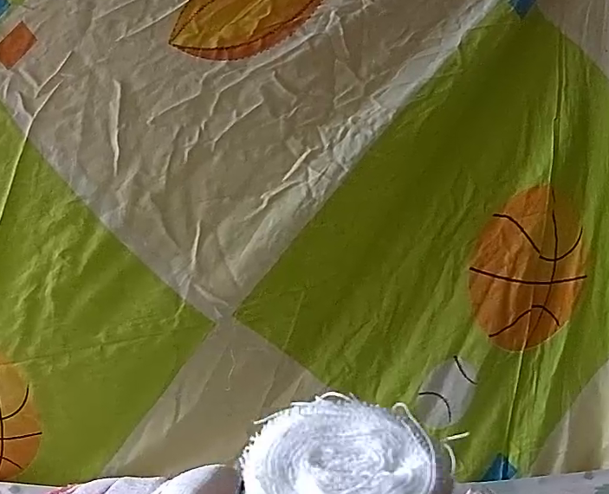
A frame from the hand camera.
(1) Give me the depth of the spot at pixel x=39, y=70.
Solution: 43.9 centimeters
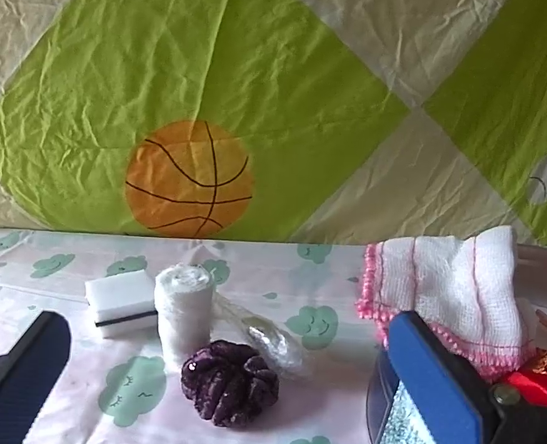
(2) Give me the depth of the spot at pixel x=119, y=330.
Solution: 27.8 centimeters
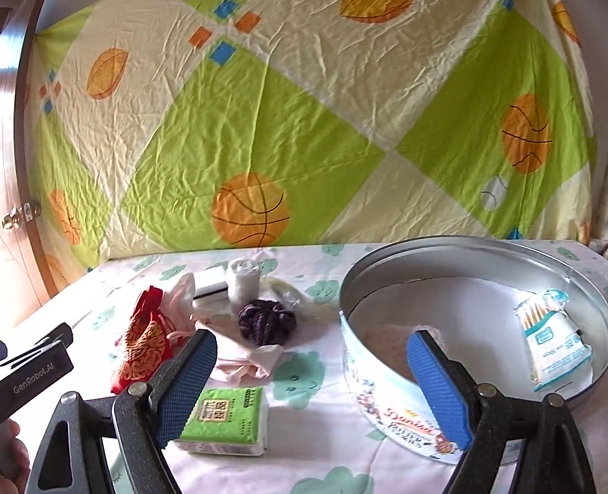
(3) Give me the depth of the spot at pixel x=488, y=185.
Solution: 41.3 centimeters
